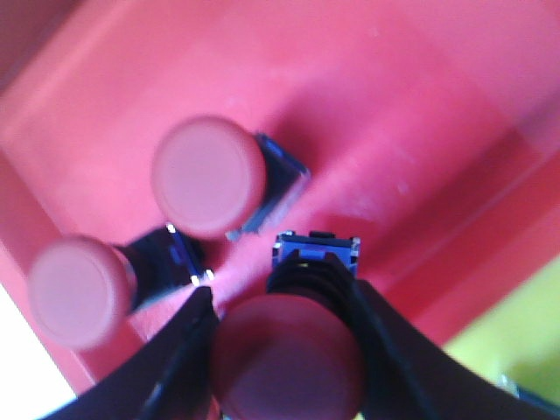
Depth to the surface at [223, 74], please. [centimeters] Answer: About 21.9 cm.
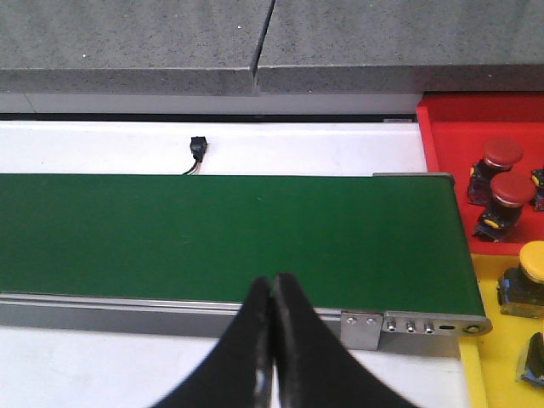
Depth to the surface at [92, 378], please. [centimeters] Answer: About 39.1 cm.
